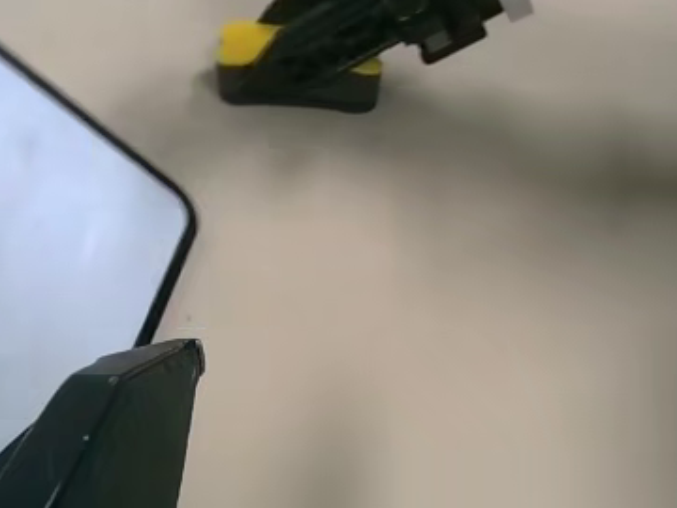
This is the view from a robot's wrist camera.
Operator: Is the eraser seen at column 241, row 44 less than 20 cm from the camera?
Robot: No.
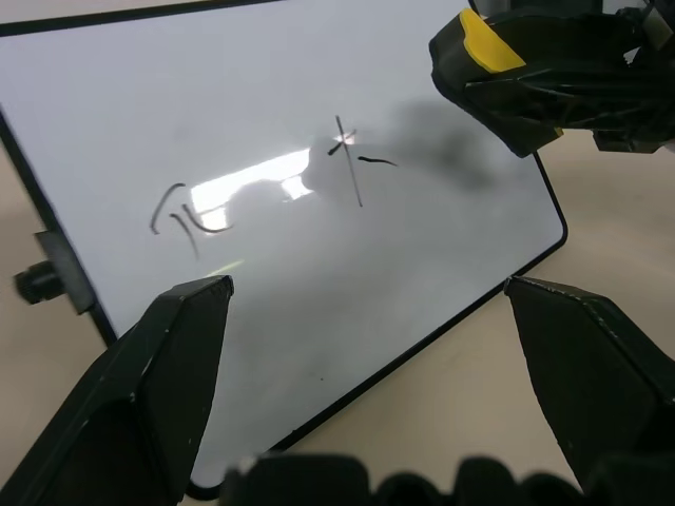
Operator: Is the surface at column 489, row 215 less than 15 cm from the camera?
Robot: No.
